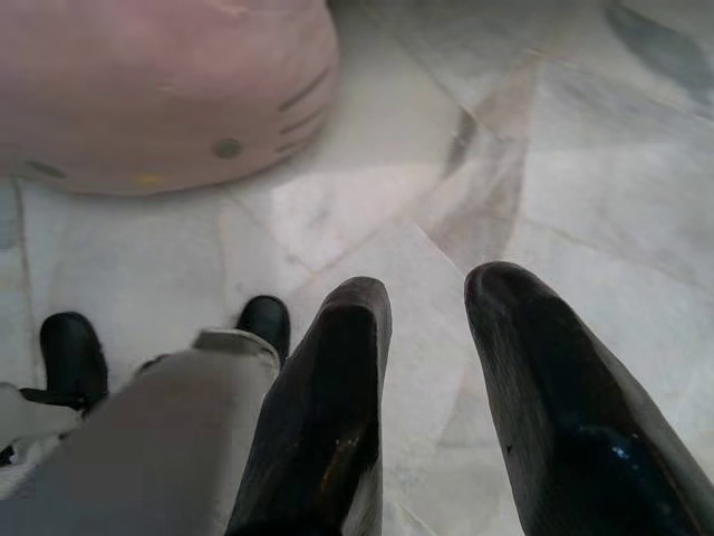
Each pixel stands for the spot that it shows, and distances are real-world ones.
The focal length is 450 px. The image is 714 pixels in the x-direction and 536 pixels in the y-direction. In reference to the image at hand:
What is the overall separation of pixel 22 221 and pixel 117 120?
0.31m

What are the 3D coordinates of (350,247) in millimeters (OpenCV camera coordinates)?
(-11, -23, 624)

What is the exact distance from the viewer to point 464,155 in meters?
0.64

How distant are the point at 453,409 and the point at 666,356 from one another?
0.33 metres

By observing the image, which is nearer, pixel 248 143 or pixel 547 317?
pixel 547 317

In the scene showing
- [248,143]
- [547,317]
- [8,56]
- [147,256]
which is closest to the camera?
[547,317]

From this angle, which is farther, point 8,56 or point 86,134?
point 86,134

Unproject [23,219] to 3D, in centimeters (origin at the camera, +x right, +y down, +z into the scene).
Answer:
(-44.0, -5.9, 58.7)

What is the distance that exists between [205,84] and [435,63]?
37.9 centimetres

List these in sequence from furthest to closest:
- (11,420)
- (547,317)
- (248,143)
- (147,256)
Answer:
(147,256) → (248,143) → (11,420) → (547,317)

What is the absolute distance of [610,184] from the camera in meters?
0.66

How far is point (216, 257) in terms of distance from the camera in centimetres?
60.8

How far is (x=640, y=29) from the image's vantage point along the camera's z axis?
2.293ft

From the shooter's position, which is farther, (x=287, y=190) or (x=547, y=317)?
(x=287, y=190)

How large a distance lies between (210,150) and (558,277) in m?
0.50

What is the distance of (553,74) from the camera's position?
0.66 metres

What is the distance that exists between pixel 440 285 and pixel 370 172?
185 millimetres

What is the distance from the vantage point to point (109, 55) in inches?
13.10

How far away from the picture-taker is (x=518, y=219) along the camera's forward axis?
64.5 cm

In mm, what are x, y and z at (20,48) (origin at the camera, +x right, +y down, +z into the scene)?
(-241, -153, 319)

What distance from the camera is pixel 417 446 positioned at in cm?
62.3

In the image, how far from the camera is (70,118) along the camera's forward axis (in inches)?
14.91

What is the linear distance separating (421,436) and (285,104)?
0.46 meters
